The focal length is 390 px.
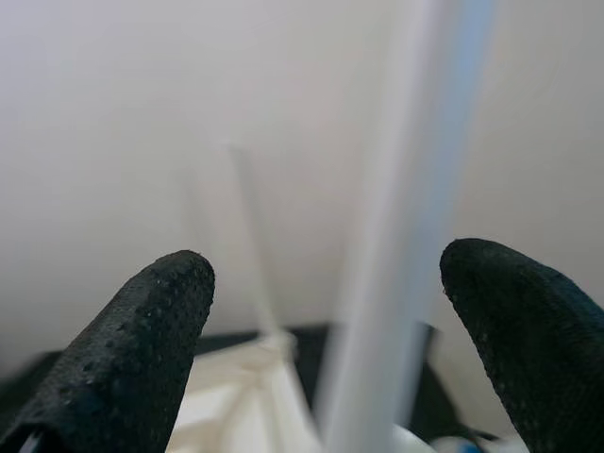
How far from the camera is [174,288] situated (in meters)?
0.08

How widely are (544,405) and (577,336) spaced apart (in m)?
0.01

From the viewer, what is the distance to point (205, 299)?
95 millimetres

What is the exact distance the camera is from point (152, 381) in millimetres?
64

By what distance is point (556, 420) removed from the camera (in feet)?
0.21

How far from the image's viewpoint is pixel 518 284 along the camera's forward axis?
76 mm

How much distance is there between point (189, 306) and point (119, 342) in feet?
0.08

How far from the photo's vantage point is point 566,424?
0.207 feet

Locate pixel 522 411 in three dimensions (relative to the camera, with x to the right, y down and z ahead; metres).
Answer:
(0.041, 0.036, 0.073)

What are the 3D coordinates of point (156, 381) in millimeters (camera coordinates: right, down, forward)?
(-25, 27, 65)

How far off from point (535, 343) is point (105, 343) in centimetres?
7.3

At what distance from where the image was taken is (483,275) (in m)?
0.09

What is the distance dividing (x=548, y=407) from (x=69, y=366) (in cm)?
7.8

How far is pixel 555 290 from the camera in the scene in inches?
2.81

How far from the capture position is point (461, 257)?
9.5cm

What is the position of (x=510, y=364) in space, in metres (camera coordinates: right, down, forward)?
(0.040, 0.027, 0.075)

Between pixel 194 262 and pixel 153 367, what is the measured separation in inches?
1.27
